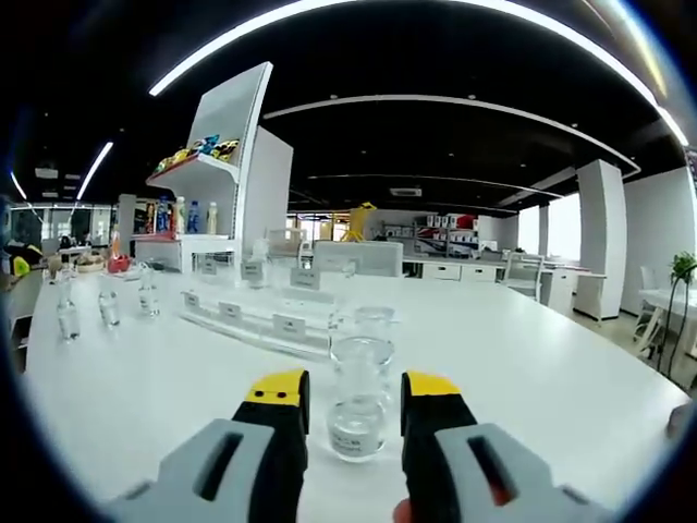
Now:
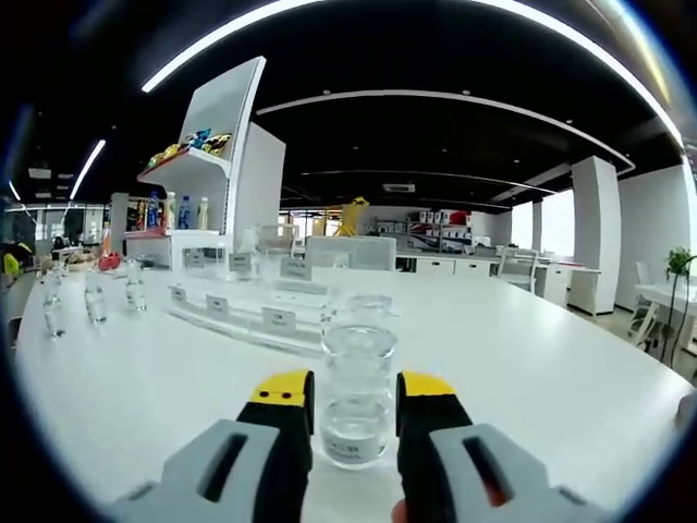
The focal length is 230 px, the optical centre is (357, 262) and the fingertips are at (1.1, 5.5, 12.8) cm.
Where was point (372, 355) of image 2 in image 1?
[373, 363]
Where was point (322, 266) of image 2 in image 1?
[330, 271]
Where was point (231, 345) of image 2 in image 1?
[242, 350]
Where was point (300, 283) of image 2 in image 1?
[308, 292]
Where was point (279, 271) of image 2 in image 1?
[289, 281]
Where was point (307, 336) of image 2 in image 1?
[316, 342]
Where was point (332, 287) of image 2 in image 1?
[339, 295]
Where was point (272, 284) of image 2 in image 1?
[282, 291]
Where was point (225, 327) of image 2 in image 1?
[236, 332]
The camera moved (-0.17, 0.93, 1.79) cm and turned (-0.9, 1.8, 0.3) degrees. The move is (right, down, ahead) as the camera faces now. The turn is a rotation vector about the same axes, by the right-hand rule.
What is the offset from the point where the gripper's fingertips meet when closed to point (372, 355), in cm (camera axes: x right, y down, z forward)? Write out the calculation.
In image 1: (373, 363)
Lens distortion: small
Without the rotation = (373, 363) rotated by (0.9, -1.8, -0.3) degrees = (366, 358)
Parallax in x = 366 − 372 = -6 px, too small to triangulate
Estimated depth ≈ 10.8 cm
Right of the camera ≈ 0.7 cm
Down from the camera ≈ 4.7 cm
Offset = (right, down, depth) − fingertips = (0.7, 4.7, 10.8) − (1.1, 5.5, 12.8) = (-0.4, -0.8, -2.0) cm
Between the fingers? yes
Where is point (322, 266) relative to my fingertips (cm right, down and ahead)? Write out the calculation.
In image 1: (330, 271)
Lens distortion: small
Without the rotation = (330, 271) rotated by (0.9, -1.8, -0.3) degrees = (323, 268)
Parallax in y = 268 − 266 = 2 px, too small to triangulate
Estimated depth ≈ 32.8 cm
Right of the camera = (x − centre x) × depth / focal length = (322 − 357) × 32.8 / 230 = -5.0 cm
Down from the camera = (y − centre y) × depth / focal length = (266 − 262) × 32.8 / 230 = 0.6 cm
Offset = (right, down, depth) − fingertips = (-5.0, 0.6, 32.8) − (1.1, 5.5, 12.8) = (-6.1, -4.9, 20.0) cm
Between the fingers? no
